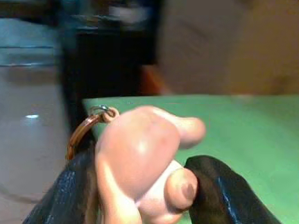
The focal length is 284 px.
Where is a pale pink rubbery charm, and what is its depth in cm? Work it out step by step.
Position in the image: (141, 172)
Edges: (97, 173), (196, 188)
Size in pixels = √((196 − 97)² + (188 − 173)²) = 100 px
Real size ≈ 3.1 cm
Distance from the camera = focal length × real size / size in pixels = 284 × 3.1 / 100 = 8.8 cm
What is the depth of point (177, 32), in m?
0.783
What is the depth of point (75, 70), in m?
0.885
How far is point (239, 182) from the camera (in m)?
0.077
